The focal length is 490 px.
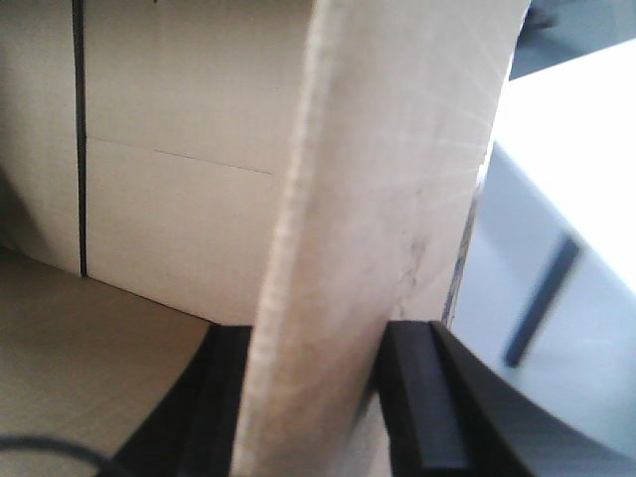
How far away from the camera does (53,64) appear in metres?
0.390

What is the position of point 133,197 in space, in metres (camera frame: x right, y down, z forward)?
(-0.145, -0.019, 0.387)

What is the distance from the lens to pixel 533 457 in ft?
0.203

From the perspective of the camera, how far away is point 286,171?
1.079 feet

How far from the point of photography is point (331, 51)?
0.206 ft

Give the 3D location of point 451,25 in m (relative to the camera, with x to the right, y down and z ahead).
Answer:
(0.028, -0.042, 0.105)

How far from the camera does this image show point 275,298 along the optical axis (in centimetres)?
6.7

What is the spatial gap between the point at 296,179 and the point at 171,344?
31.3cm

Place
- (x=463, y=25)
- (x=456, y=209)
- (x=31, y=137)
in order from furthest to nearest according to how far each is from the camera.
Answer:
1. (x=31, y=137)
2. (x=456, y=209)
3. (x=463, y=25)

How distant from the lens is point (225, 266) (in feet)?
1.190

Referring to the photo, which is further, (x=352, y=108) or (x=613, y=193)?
(x=613, y=193)

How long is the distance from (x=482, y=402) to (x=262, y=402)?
3.3 cm

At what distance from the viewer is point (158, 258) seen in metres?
0.387

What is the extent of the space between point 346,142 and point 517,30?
0.160 m

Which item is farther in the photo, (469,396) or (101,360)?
(101,360)

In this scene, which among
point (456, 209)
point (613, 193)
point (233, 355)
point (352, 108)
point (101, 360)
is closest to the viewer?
point (352, 108)

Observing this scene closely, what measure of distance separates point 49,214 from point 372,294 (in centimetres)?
41.3

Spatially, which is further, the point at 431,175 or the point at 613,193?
the point at 613,193

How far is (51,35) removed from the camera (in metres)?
0.383

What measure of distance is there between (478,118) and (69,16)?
0.344 metres

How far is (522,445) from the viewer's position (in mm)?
65

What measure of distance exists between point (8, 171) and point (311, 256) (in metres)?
0.458

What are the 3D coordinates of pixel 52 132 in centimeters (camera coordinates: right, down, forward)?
(-21.8, -7.3, 40.5)
